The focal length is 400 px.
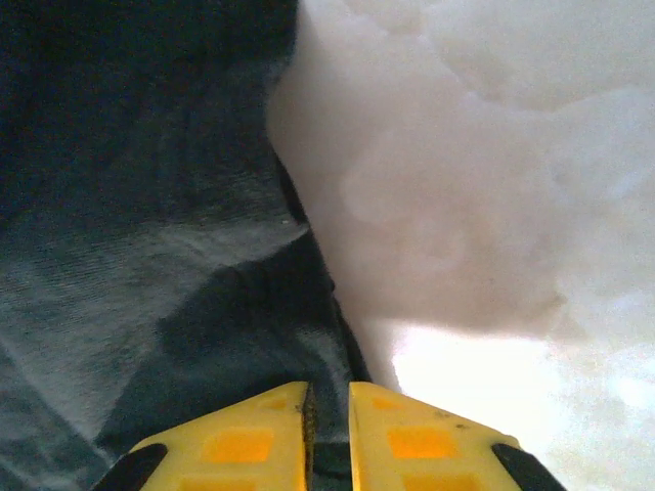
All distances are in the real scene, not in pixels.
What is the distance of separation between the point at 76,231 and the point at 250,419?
0.239 ft

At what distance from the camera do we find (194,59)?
0.319 ft

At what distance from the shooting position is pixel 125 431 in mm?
130

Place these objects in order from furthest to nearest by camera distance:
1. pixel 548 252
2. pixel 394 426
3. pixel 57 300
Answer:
pixel 57 300 > pixel 548 252 > pixel 394 426

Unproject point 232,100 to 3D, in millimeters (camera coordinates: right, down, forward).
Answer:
(-23, -37, 98)

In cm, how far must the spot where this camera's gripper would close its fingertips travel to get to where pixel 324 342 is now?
2.0

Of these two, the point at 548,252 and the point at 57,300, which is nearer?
the point at 548,252

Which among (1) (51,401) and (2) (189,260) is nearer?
(2) (189,260)

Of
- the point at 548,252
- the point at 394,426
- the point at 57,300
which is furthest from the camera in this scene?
the point at 57,300

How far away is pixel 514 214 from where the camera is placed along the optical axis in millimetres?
91

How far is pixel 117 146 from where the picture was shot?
103 mm

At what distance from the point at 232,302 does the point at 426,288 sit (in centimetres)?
5.3

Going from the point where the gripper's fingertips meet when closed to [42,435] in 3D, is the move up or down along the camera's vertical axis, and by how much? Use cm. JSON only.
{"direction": "down", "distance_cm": 3.0}

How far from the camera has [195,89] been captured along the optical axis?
98 mm

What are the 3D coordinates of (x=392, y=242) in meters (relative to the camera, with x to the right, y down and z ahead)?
(0.016, -0.002, 0.102)

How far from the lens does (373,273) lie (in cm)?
10.6

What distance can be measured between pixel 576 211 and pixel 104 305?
0.408 feet

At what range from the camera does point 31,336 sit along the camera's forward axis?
0.397 feet

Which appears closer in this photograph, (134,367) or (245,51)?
(245,51)

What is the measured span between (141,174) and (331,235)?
51 millimetres

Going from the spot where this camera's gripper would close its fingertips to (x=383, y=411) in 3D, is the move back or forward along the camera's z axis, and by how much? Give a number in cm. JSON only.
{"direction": "back", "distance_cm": 1.9}

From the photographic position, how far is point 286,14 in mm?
91

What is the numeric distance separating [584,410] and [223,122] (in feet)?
0.380

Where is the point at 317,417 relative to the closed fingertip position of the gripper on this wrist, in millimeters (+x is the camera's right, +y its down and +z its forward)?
(-4, 14, 24)

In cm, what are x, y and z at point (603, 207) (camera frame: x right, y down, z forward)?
(5.9, -0.9, 8.5)

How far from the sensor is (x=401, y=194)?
98 mm
